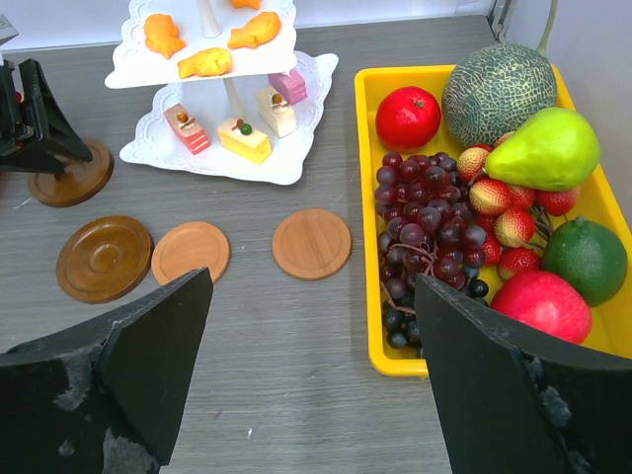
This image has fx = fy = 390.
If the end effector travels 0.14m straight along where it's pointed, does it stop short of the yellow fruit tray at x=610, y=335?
Nope.
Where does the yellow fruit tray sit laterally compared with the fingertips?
0.281m right.
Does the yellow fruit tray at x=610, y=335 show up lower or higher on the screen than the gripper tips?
Lower.
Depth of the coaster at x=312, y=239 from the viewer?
Approx. 0.437m.
